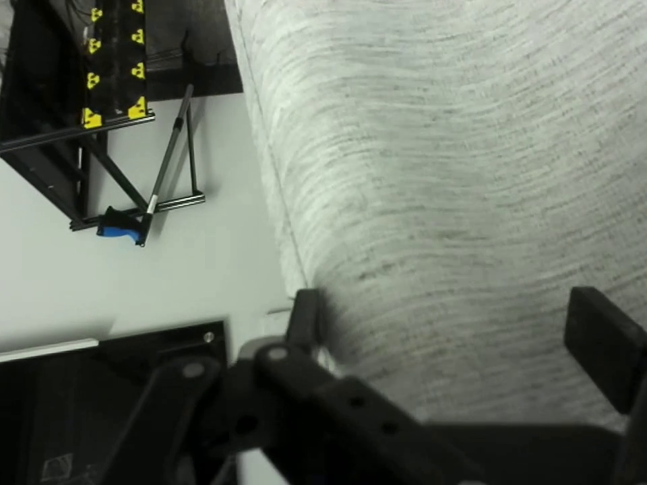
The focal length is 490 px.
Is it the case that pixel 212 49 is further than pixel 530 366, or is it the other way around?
pixel 212 49

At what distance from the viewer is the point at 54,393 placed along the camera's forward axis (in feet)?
4.276

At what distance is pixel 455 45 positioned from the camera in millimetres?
210

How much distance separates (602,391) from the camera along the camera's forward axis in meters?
0.133

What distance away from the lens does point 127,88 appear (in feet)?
4.119

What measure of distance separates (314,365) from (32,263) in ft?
5.339

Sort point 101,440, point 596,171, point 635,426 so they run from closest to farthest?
point 635,426 < point 596,171 < point 101,440

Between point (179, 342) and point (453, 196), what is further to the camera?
point (179, 342)

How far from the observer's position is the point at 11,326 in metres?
1.405

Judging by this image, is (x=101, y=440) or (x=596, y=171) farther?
(x=101, y=440)

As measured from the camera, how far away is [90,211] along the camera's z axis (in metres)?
1.600

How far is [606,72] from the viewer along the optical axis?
0.191 m

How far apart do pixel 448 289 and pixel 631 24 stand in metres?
0.142

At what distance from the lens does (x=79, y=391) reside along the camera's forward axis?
1.307 meters

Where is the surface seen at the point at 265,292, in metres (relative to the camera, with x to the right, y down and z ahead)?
(-0.167, 0.145, 1.457)

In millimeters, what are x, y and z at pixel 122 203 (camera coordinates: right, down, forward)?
(-637, -126, 1612)

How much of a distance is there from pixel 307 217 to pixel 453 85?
0.090 m

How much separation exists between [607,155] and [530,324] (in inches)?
2.99

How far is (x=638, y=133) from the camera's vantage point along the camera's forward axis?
177 millimetres

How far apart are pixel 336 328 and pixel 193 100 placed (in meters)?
1.845

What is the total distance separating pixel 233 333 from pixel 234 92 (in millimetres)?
949

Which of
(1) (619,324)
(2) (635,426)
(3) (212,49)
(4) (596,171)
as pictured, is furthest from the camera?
(3) (212,49)

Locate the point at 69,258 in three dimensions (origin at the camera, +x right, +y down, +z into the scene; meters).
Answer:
(-0.753, 0.047, 1.512)
